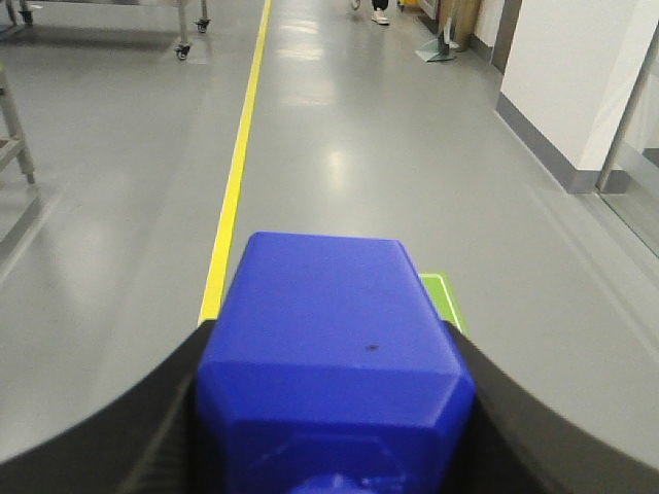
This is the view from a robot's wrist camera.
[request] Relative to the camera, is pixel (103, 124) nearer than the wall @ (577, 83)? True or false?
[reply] false
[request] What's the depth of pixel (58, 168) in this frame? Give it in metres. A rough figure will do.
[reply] 2.18
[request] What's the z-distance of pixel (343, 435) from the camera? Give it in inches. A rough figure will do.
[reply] 3
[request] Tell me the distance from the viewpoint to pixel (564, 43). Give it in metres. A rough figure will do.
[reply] 2.25
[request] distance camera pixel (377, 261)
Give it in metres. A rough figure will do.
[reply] 0.14
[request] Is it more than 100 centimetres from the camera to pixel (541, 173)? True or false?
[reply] true
